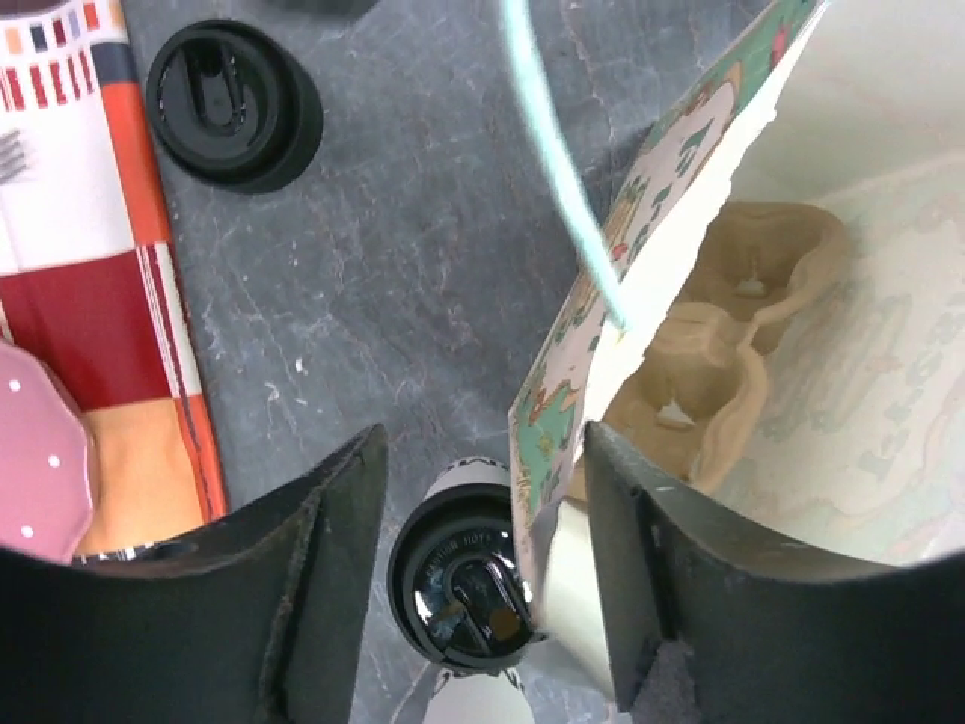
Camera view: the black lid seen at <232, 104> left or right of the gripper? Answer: Left
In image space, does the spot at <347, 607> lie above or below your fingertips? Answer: Below
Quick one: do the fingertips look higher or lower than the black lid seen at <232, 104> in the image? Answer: Lower
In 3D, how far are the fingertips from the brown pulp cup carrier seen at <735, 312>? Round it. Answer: 10 inches
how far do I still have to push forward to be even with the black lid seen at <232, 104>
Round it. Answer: 9 inches
